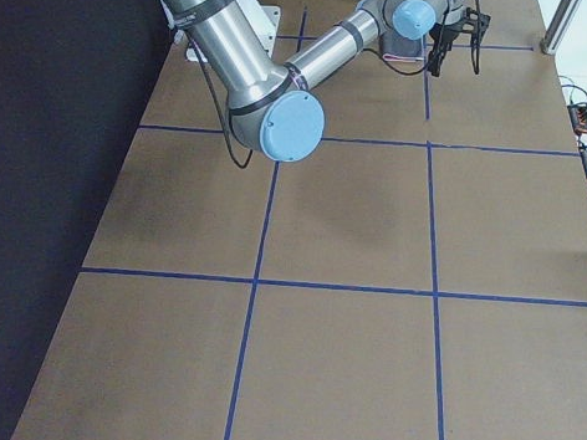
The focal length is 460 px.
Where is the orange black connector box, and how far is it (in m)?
(580, 113), 1.383 m
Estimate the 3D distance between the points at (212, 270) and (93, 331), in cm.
26.2
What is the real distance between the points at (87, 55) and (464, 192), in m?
0.998
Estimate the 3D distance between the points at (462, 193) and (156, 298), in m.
0.756
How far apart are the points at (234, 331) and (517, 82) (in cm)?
103.7
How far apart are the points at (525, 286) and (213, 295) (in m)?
0.690
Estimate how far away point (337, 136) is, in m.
1.256
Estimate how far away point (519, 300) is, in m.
1.002
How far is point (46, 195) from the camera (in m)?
1.033
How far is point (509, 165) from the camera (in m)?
1.199
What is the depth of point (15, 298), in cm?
96.8
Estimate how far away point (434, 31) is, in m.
1.066
